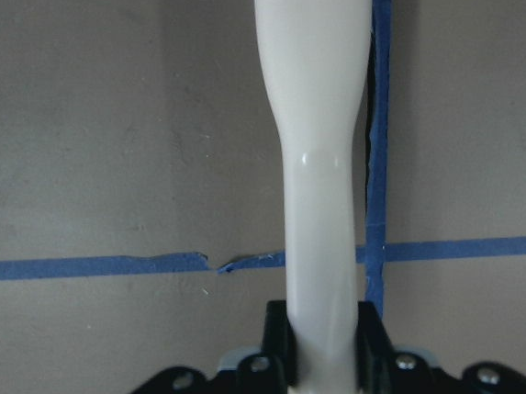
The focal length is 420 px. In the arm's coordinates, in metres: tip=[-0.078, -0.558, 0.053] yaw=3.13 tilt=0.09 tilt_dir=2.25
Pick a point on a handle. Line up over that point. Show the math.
Handle: at (319, 136)
Going straight down, the gripper lands at: (321, 330)
Gap right in the picture ≈ -0.002 m
Gap up in the picture ≈ 0.074 m
Picture right, in the arm's axes = (cos(yaw), sin(yaw)) = (cos(3.13), sin(3.13)) = (-1.000, 0.012)
Picture up, in the arm's axes = (-sin(yaw), cos(yaw)) = (-0.012, -1.000)
Move = gap right × picture right + gap up × picture up = -0.002 × (-1.000, 0.012) + 0.074 × (-0.012, -1.000) = (0.001, -0.074) m
Target = tip + move = (-0.078, -0.558) + (0.001, -0.074) = (-0.077, -0.632) m
Length of the move = √(0.001² + (-0.074)²) = 0.074 m
Already lined up (within 0.02 m)? 0.074 ≥ 0.02, so no
